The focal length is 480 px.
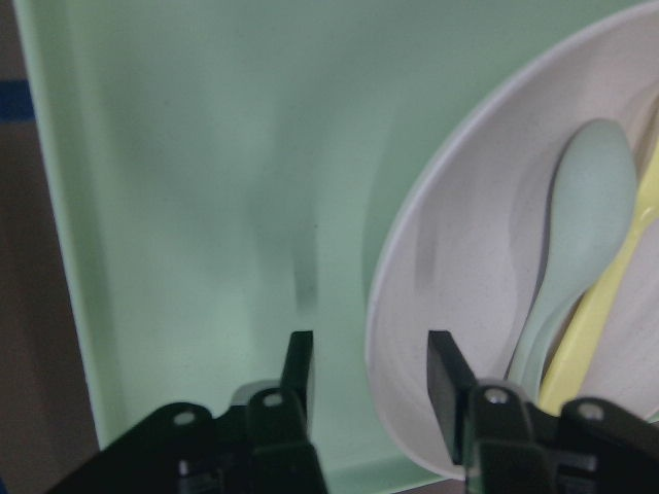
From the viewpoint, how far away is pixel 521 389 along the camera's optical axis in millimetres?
117

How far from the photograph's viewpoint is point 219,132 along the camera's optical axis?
134 mm

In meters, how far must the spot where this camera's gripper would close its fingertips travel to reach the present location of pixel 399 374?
0.038

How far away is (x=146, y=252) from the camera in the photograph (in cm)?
14.1

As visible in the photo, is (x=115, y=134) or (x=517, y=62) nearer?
(x=115, y=134)

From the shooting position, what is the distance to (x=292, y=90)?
0.136 metres

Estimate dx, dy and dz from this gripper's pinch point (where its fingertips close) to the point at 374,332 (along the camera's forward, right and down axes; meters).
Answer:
(0.013, 0.002, -0.007)

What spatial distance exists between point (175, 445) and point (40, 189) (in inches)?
3.00

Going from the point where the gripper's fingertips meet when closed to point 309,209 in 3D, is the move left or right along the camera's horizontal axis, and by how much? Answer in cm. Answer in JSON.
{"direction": "left", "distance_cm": 2.0}

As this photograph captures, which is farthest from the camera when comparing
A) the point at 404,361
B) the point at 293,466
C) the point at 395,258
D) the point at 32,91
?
the point at 404,361

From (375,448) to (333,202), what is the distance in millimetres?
119

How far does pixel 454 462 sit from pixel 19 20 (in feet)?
0.480

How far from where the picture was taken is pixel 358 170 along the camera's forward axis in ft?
0.496

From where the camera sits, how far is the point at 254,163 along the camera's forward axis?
0.141m

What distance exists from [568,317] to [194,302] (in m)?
0.159

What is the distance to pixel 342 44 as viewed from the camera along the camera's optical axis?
0.134m

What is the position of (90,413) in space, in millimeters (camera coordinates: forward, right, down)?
(158, -81, 55)

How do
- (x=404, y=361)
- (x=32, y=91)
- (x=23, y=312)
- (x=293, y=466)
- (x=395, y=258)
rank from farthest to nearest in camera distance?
(x=404, y=361) > (x=395, y=258) > (x=23, y=312) > (x=32, y=91) > (x=293, y=466)

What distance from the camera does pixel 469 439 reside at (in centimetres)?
10.5

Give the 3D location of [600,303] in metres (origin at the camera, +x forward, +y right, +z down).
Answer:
(0.205, 0.112, 0.025)

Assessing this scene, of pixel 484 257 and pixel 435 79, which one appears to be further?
pixel 484 257

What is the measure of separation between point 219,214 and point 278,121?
3.2 centimetres

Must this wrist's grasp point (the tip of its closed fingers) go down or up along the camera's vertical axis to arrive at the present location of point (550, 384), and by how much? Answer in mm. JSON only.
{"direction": "down", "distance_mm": 24}

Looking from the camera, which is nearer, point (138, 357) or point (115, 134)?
point (115, 134)

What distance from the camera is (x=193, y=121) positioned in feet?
0.429

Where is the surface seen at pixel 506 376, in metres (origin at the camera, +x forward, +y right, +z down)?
(0.125, 0.044, 0.034)

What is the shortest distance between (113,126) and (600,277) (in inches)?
7.32
